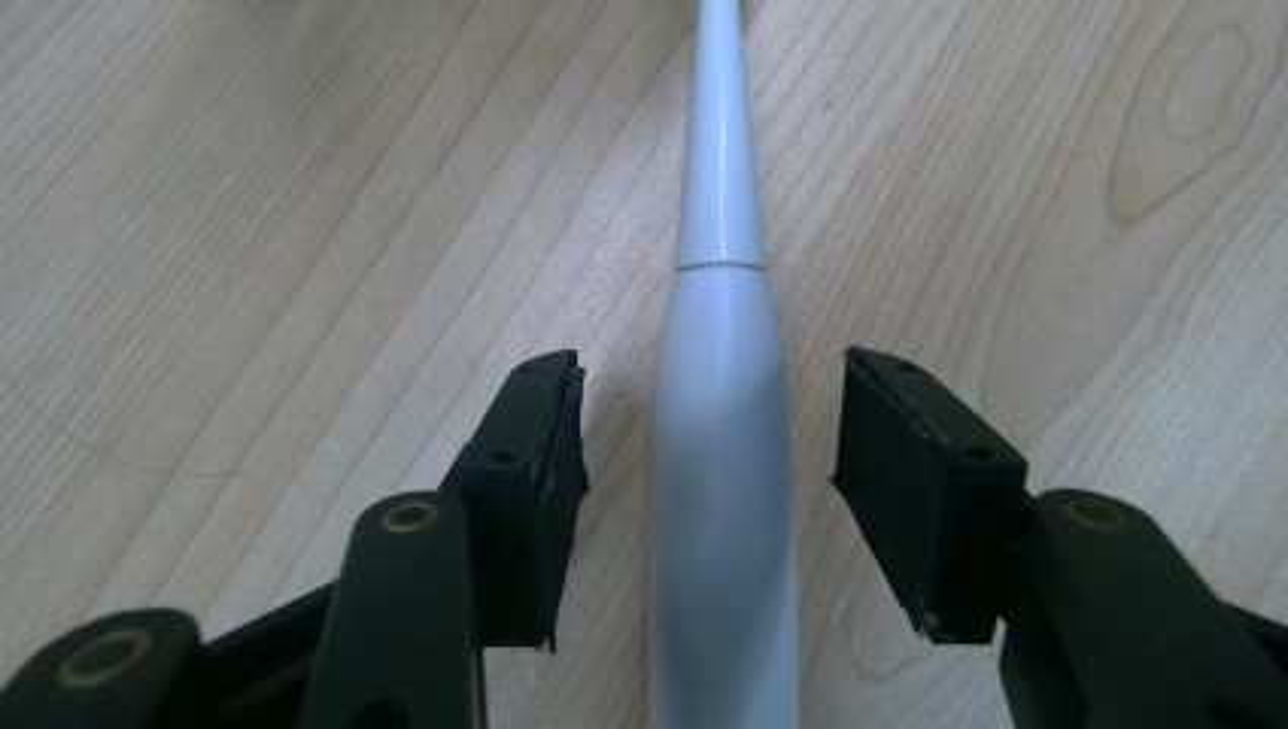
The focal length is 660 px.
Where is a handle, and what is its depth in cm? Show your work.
Pixel: (721, 502)
Endpoints: (663, 364), (782, 364)
Size in pixels = 782 - 663 = 119 px
Actual size: about 2.0 cm
Depth = focal length * actual size / size in pixels = 660 * 2.0 / 119 = 11.1 cm
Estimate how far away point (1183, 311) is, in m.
0.124
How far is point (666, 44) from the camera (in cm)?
13.1
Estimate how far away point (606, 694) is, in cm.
12.5
